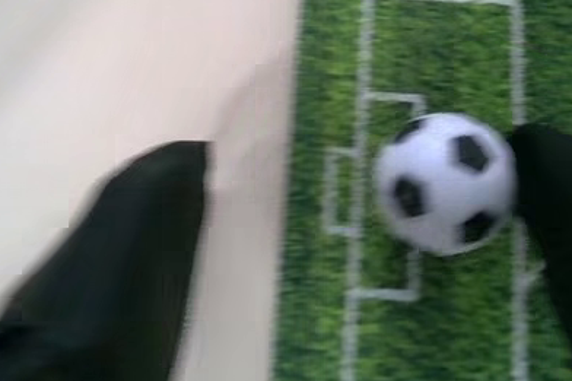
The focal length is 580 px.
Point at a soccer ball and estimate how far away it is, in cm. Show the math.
Pixel: (444, 172)
Edges: (445, 113), (445, 254)
Span in pixels = 254 - 113 = 141 px
Real span ≈ 2.2 cm
Depth = focal length * real span / span in pixels = 580 * 2.2 / 141 = 9.0 cm
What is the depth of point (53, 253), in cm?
6.7
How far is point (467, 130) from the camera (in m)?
0.090
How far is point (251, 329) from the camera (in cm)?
9.9
